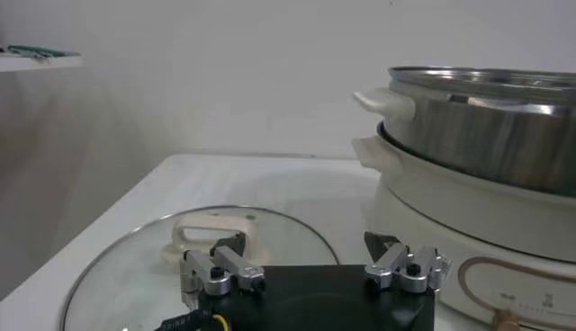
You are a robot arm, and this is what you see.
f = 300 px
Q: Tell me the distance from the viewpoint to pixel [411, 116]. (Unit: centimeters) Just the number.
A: 27.4
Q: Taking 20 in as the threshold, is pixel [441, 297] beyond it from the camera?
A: no
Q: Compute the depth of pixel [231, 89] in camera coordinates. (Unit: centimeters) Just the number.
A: 62.9
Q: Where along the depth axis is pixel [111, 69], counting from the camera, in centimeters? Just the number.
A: 61.5
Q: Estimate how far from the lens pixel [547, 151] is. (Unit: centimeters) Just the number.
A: 20.2
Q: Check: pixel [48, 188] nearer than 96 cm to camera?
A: yes
